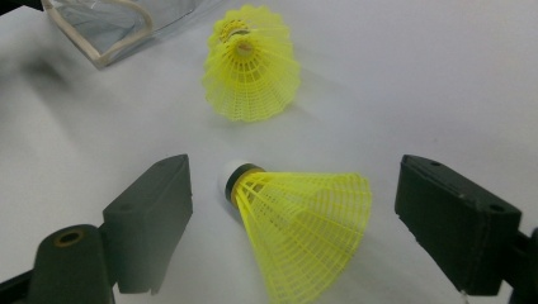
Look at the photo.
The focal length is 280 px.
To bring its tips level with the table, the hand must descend 5.6cm.
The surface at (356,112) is 0.0cm above the table.
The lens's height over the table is 15.3cm.
